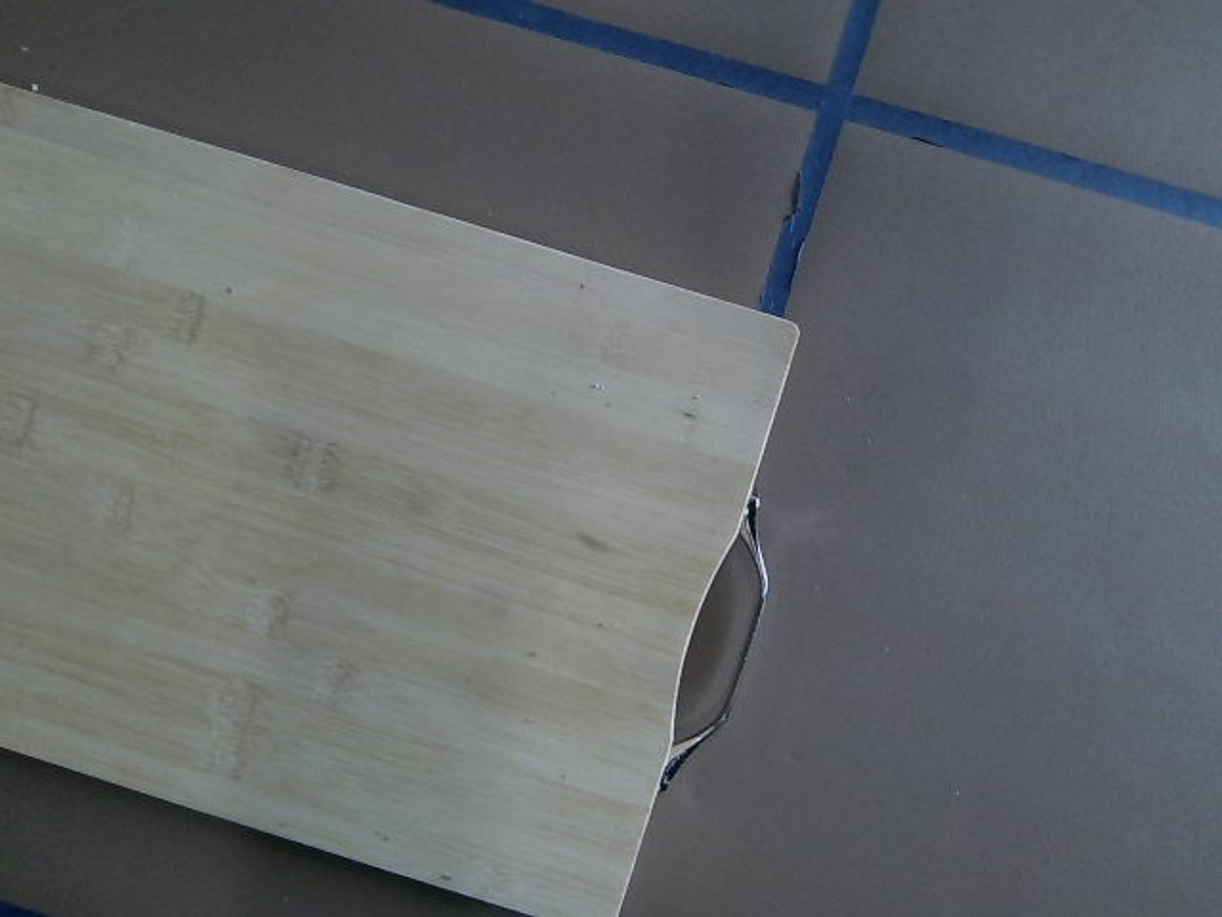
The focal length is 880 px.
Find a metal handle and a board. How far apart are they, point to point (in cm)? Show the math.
Metal handle: pixel (749, 530), depth ≈ 33.6 cm
Board: pixel (375, 478), depth ≈ 33.2 cm
Difference across the image ≈ 14.3 cm
Depth difference = 33.6 - 33.2 = 0.4 cm
Straight-line distance = sqrt(difference across the image^2 + depth difference^2) = sqrt(14.3^2 + 0.4^2) = 14.3 cm
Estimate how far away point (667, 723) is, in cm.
33.2
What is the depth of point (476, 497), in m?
0.331
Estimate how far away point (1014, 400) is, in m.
0.336
